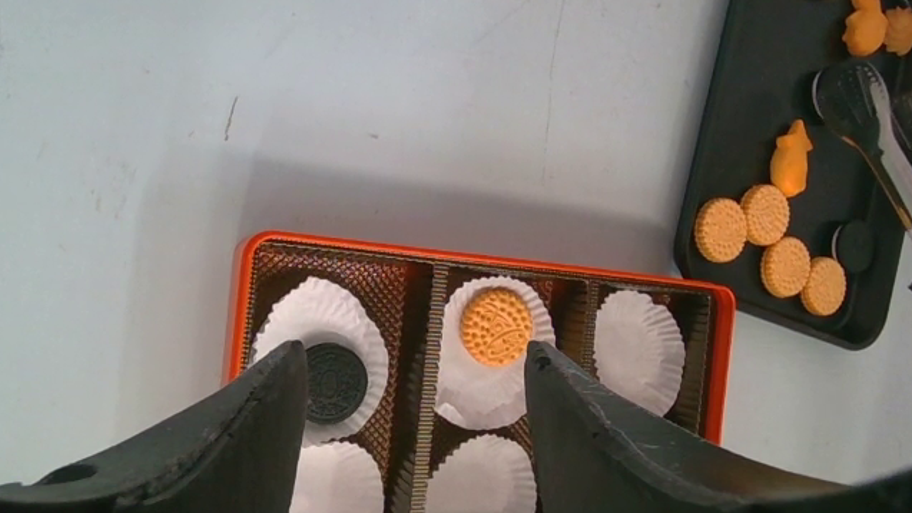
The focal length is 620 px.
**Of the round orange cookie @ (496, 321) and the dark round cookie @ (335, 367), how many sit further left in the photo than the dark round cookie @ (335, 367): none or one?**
none

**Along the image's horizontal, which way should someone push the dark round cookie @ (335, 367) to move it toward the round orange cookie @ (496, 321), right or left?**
right

